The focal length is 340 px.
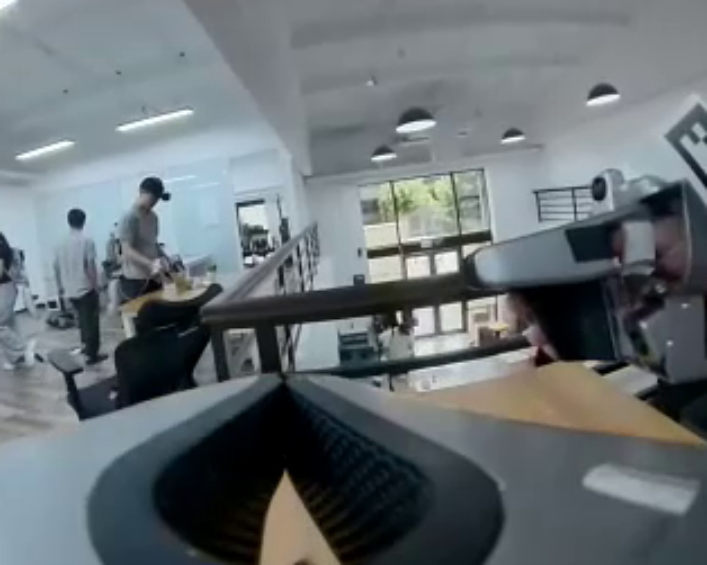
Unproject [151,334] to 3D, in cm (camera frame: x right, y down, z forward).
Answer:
(-70.2, 20.9, 108.5)

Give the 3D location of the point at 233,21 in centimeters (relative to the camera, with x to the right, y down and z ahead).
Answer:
(-51.1, -117.0, 117.1)

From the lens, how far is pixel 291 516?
53.8 centimetres

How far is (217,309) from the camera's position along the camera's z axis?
92.9cm

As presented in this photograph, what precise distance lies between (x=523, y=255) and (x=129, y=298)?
291.5 centimetres

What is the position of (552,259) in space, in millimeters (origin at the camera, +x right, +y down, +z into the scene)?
(106, -9, 173)

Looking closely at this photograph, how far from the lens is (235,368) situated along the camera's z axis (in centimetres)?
104.8

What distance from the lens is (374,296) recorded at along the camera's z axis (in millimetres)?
943

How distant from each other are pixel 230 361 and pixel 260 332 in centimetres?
16.3

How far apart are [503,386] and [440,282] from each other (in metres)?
0.317

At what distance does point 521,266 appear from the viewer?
0.592ft

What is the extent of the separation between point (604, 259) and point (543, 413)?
0.718m

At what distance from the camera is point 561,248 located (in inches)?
6.75

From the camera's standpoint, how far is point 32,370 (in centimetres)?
264.1

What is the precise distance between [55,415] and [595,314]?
3.103 m

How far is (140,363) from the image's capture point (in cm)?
110.0

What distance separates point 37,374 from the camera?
2.552 metres
